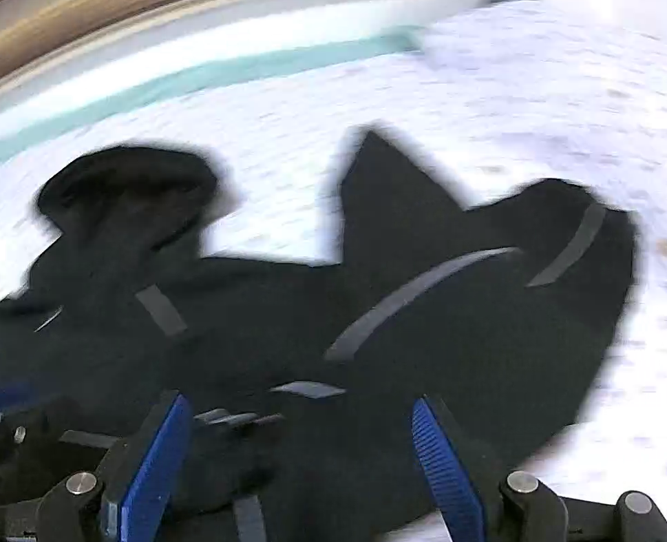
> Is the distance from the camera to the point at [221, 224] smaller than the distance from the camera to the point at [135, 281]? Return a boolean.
False
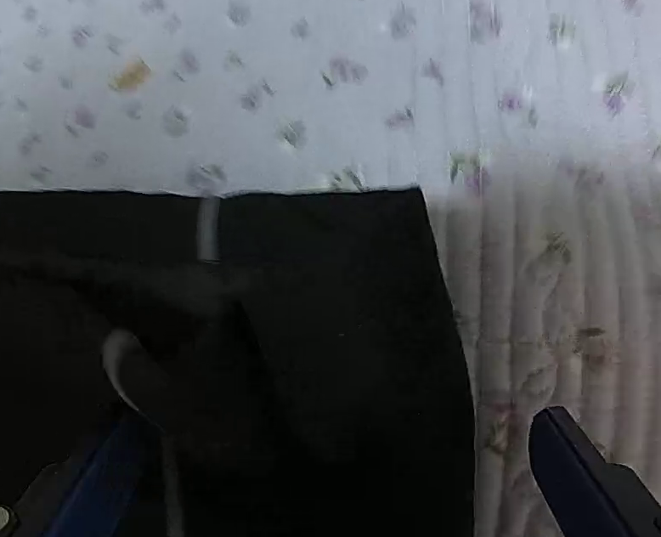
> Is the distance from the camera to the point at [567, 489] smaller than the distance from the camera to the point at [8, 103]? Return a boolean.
True
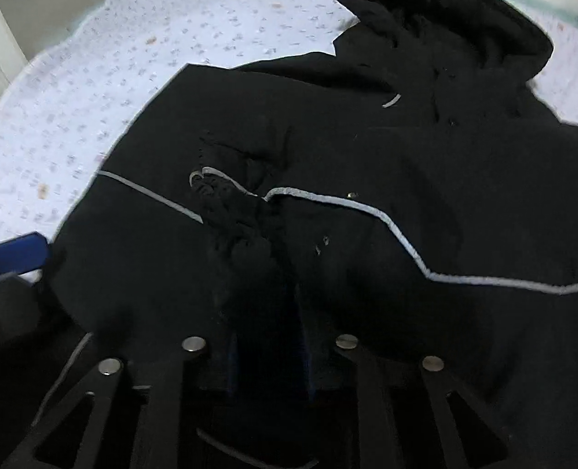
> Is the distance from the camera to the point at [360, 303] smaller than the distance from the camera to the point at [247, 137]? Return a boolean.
True
